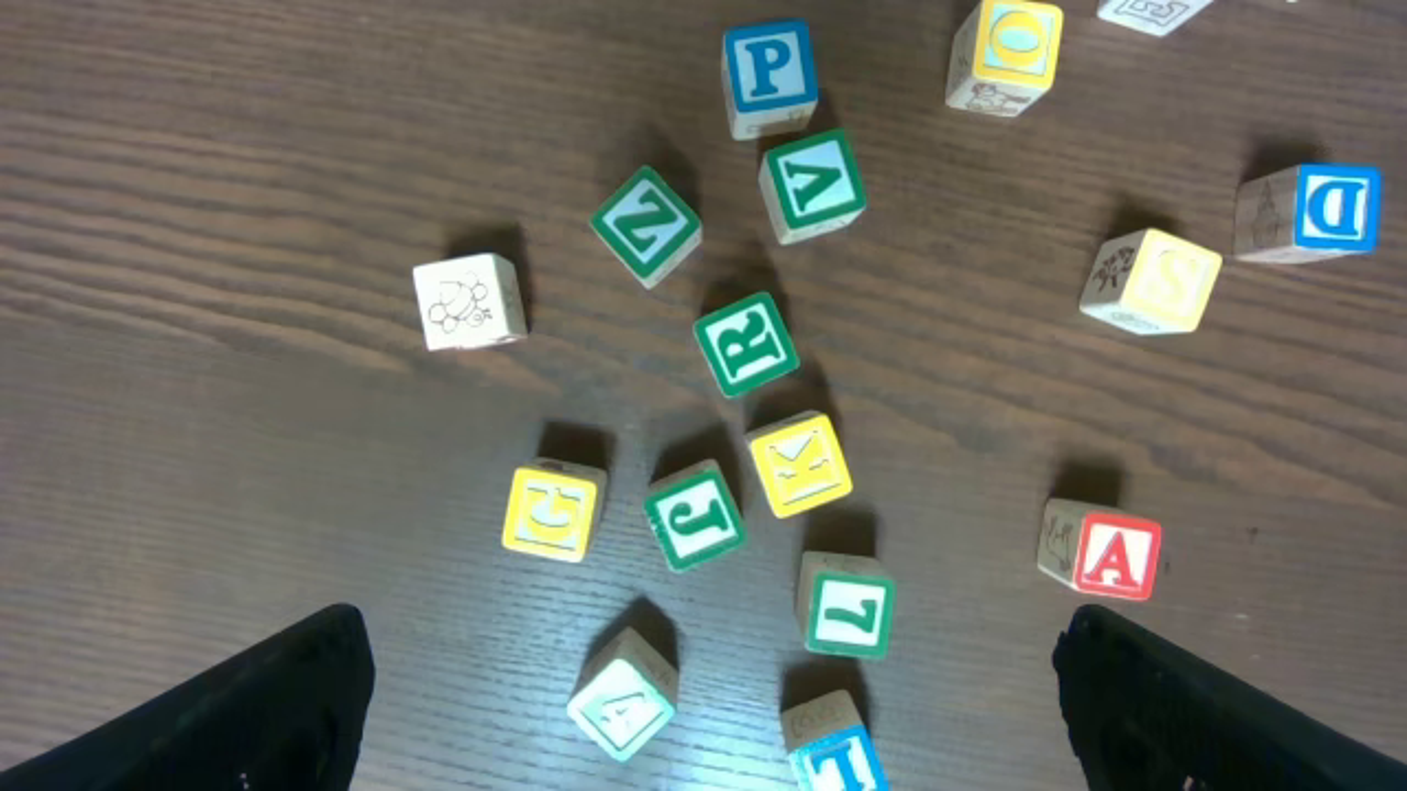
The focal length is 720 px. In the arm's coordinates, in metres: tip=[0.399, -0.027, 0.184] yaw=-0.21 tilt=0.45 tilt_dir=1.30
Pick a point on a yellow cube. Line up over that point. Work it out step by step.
Yellow cube: at (794, 447)
Going straight down, the gripper lands at: (691, 487)
Error right in the picture ≈ 0.037 m
Error up in the picture ≈ 0.015 m
Picture right, in the arm's axes = (cos(yaw), sin(yaw)) = (cos(-0.21), sin(-0.21)) = (0.978, -0.208)
Picture up, in the arm's axes = (-sin(yaw), cos(yaw)) = (0.208, 0.978)
Move = error right × picture right + error up × picture up = 0.037 × (0.978, -0.208) + 0.015 × (0.208, 0.978) = (0.039, 0.007) m
Goal = tip + move = (0.399, -0.027) + (0.039, 0.007) = (0.438, -0.020) m
Distance to move = √(0.039² + 0.007²) = 0.040 m
Lined up before the move (within 0.02 m)? 0.040 ≥ 0.02, so no
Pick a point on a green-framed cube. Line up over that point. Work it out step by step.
Green-framed cube: at (647, 227)
Going straight down, the gripper lands at: (691, 487)
Error right in the picture ≈ -0.016 m
Error up in the picture ≈ 0.092 m
Picture right, in the arm's axes = (cos(yaw), sin(yaw)) = (cos(-0.21), sin(-0.21)) = (0.978, -0.208)
Picture up, in the arm's axes = (-sin(yaw), cos(yaw)) = (0.208, 0.978)
Move = error right × picture right + error up × picture up = -0.016 × (0.978, -0.208) + 0.092 × (0.208, 0.978) = (0.003, 0.093) m
Goal = tip + move = (0.399, -0.027) + (0.003, 0.093) = (0.402, 0.066) m
Distance to move = √(0.003² + 0.093²) = 0.093 m
Lined up before the move (within 0.02 m)? 0.093 ≥ 0.02, so no
